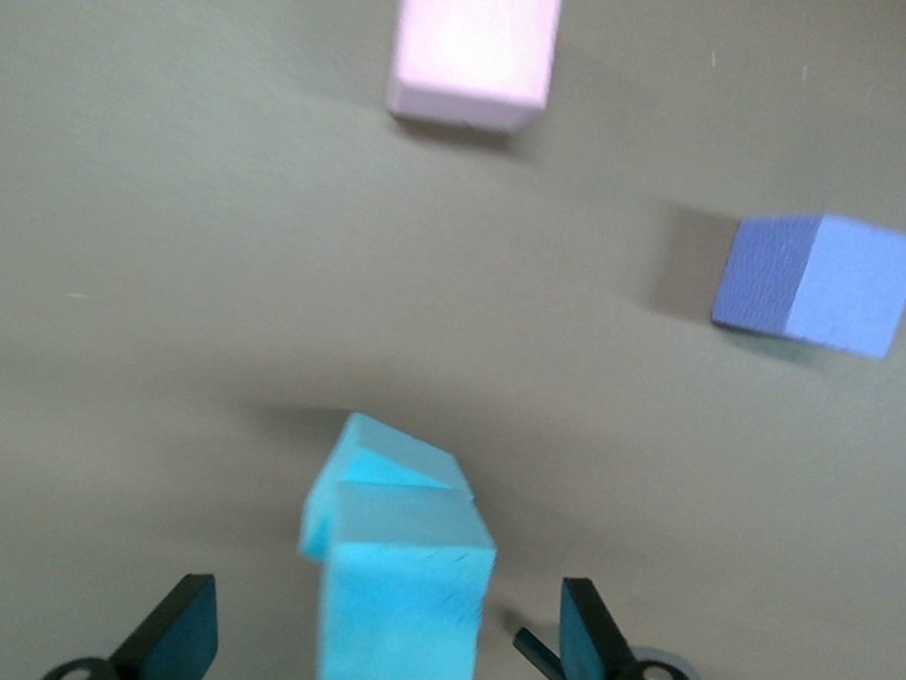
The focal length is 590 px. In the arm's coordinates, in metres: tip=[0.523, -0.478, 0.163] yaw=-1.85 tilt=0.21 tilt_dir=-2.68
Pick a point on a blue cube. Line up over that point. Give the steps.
Blue cube: at (817, 278)
Going straight down, the gripper lands at: (369, 432)
Error right in the picture: about 0.214 m
Error up in the picture: about 0.072 m
Picture right, in the arm's axes = (cos(yaw), sin(yaw)) = (cos(-1.85), sin(-1.85)) = (-0.276, -0.961)
Picture up, in the arm's axes = (-sin(yaw), cos(yaw)) = (0.961, -0.276)
Move = error right * picture right + error up * picture up = 0.214 * (-0.276, -0.961) + 0.072 * (0.961, -0.276) = (0.010, -0.226) m
New position = tip + move = (0.523, -0.478) + (0.010, -0.226) = (0.533, -0.704) m
Length of the move = sqrt(0.010^2 + (-0.226)^2) = 0.226 m
Lined up to begin with (within 0.02 m)? 0.226 >= 0.02, so no
